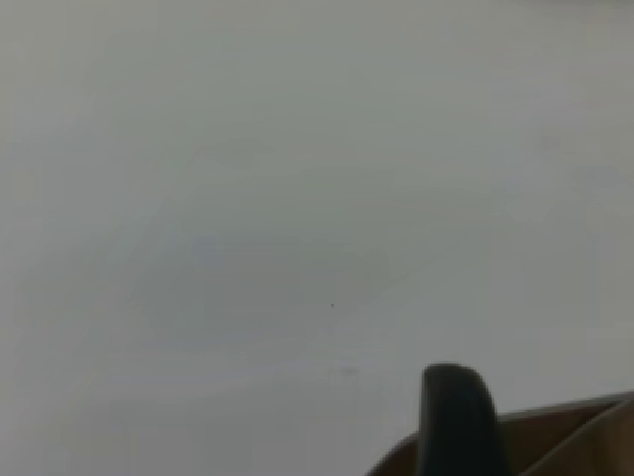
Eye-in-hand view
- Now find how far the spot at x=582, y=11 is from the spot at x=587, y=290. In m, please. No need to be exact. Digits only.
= 0.19
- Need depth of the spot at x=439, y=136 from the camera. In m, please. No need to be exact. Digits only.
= 0.54
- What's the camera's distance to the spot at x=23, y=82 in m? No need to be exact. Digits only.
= 0.54
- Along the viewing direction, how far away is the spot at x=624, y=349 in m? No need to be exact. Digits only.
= 0.49
